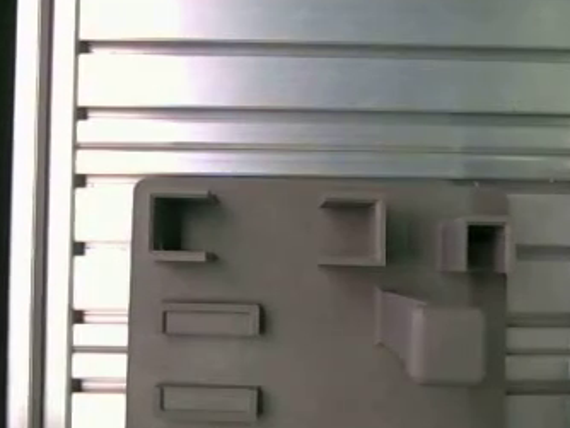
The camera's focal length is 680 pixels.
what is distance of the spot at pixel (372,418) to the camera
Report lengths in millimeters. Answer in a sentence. The distance between the lens and the spot at pixel (372,418) is 387 millimetres.
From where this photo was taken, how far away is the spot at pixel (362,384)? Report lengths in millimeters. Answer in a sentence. In camera coordinates, the spot at pixel (362,384) has a depth of 388 millimetres.
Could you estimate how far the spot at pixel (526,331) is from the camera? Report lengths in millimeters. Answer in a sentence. From the viewpoint of this photo, the spot at pixel (526,331) is 400 millimetres away.
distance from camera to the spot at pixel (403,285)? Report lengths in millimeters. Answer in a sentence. Looking through the camera, the spot at pixel (403,285) is about 392 millimetres away.
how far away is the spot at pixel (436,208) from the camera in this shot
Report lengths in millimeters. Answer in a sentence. The camera sees the spot at pixel (436,208) at a depth of 396 millimetres.
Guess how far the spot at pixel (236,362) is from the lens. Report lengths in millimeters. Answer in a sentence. The scene depth at the spot at pixel (236,362) is 388 millimetres.
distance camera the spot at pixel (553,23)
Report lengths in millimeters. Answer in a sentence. The depth of the spot at pixel (553,23) is 410 millimetres.
